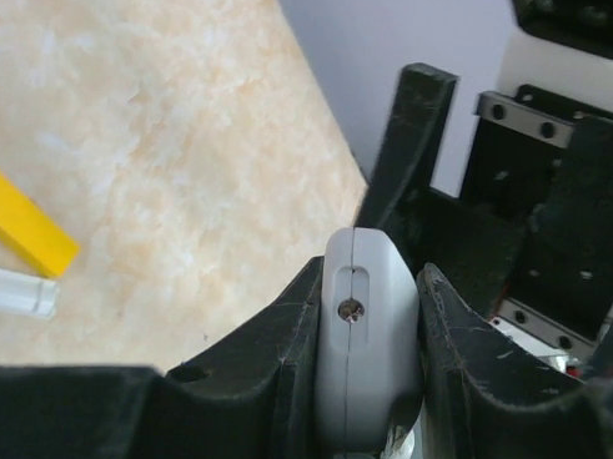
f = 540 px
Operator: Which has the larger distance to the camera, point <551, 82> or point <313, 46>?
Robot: point <313, 46>
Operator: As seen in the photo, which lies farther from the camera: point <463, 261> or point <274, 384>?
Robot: point <463, 261>
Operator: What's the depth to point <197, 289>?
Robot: about 0.467 m
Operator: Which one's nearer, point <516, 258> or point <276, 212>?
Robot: point <516, 258>
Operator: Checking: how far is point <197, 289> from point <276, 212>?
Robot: about 0.143 m
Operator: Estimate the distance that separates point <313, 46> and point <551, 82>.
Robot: about 0.588 m
